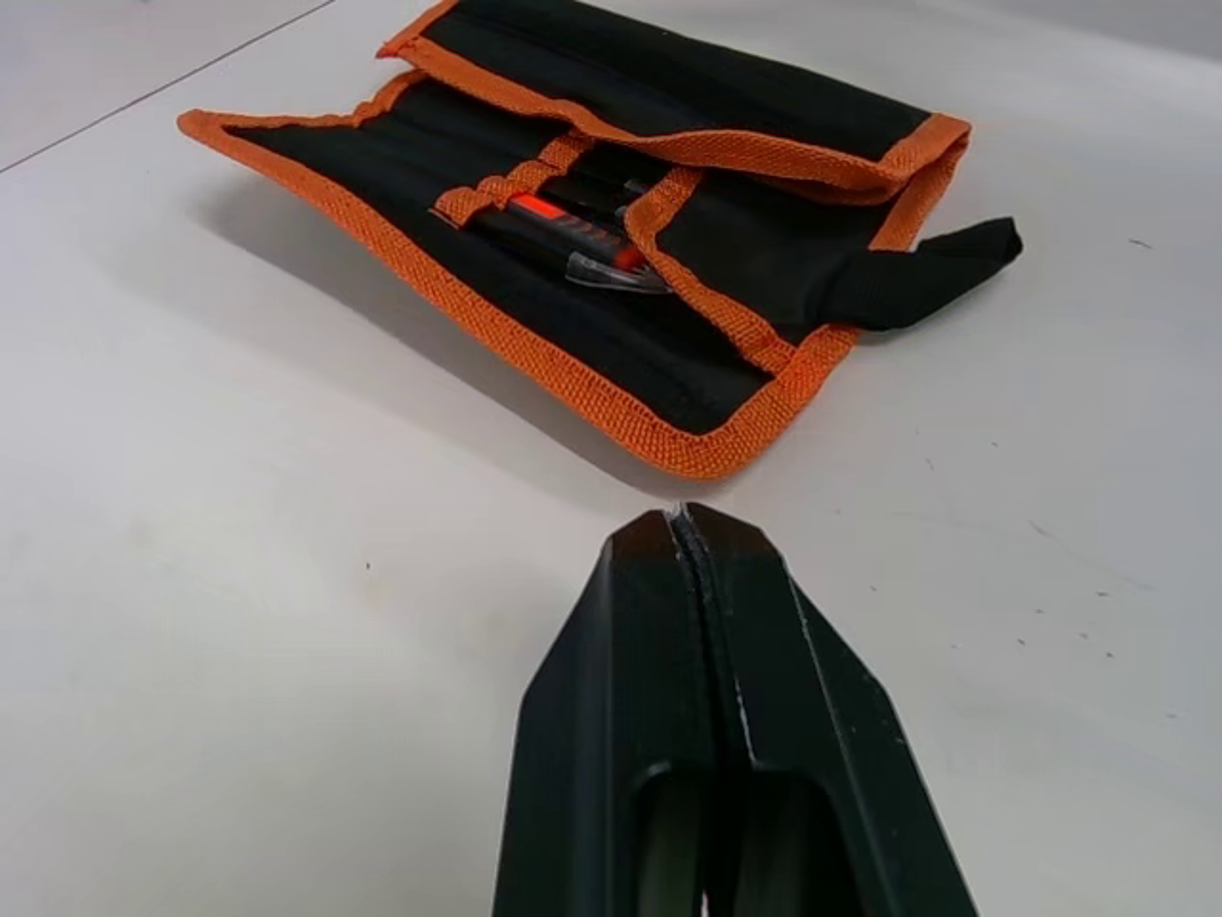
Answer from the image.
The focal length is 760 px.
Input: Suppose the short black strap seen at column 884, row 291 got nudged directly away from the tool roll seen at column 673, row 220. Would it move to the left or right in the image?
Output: right
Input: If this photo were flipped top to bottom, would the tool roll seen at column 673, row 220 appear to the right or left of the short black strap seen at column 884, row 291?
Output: left
